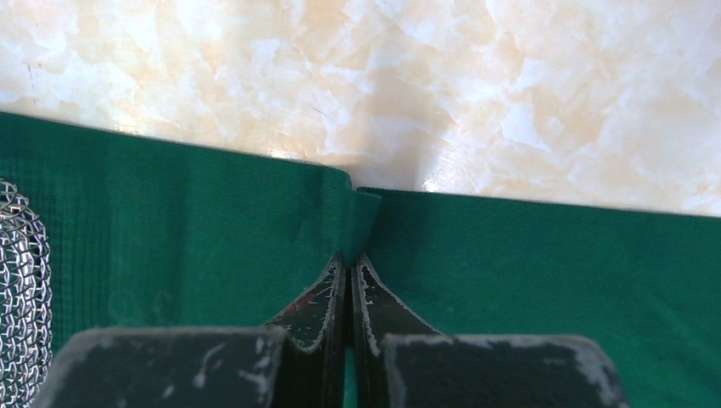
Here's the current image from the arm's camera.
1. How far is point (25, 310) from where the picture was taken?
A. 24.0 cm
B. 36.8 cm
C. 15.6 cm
C.
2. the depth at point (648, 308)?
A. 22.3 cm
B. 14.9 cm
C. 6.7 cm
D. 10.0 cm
B.
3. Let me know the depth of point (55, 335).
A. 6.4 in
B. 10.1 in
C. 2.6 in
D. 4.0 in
A.
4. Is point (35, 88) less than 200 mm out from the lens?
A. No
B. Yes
B.
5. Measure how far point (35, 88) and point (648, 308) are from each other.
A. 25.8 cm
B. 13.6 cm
A.
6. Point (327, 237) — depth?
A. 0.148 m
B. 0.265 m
A.
